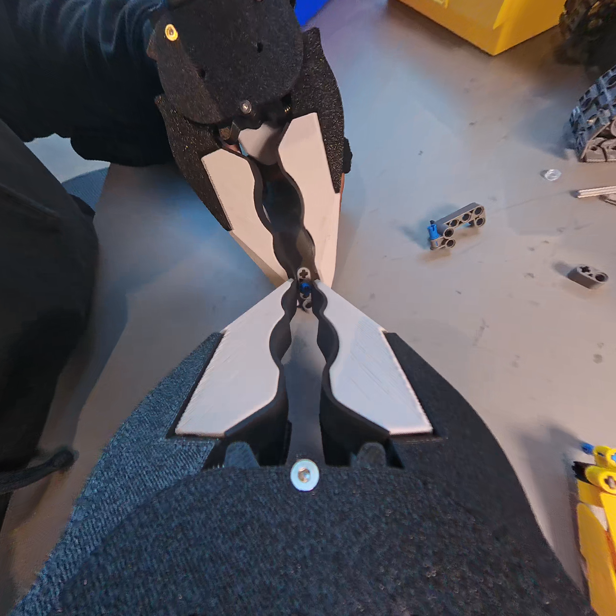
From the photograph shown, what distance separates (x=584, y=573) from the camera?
109mm

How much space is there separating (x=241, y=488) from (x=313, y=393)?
0.111 m

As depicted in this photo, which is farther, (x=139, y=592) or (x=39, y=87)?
(x=39, y=87)

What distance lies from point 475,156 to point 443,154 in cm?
2.3

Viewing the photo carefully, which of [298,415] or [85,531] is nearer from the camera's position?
[85,531]

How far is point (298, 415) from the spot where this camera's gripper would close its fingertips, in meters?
0.079

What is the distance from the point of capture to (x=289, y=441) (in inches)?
5.90

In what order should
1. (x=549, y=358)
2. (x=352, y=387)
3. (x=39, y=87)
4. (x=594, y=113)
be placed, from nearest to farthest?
(x=352, y=387) → (x=549, y=358) → (x=594, y=113) → (x=39, y=87)

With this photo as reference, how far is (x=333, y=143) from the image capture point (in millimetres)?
137

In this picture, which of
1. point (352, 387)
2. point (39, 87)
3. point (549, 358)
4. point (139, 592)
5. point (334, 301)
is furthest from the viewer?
point (39, 87)

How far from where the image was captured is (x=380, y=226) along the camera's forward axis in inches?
7.67

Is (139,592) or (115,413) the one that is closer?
(139,592)

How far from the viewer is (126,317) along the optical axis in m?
0.207

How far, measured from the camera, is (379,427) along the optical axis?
6.4cm

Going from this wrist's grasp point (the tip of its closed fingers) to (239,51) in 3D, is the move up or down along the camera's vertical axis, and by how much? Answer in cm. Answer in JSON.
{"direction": "up", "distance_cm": 10.7}

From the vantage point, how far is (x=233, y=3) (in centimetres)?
11.7

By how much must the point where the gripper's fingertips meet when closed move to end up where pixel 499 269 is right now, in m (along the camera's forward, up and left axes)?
(0.013, 0.010, -0.122)

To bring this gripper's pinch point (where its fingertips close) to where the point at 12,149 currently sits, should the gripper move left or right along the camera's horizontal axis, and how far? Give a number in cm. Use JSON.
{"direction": "left", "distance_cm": 21.3}

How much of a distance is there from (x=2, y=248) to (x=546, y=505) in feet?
1.061

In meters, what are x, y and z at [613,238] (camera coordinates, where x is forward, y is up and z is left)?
(0.159, 0.043, -0.188)

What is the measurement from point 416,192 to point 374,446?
0.197 m

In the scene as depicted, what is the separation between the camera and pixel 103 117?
255mm

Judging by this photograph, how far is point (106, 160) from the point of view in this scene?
294 mm

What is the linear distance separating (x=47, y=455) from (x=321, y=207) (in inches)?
9.56

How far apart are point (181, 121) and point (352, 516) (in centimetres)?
17.9

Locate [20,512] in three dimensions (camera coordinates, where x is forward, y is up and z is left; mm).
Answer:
(163, -129, 182)

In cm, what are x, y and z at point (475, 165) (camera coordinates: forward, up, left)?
(19.9, 11.0, -12.9)
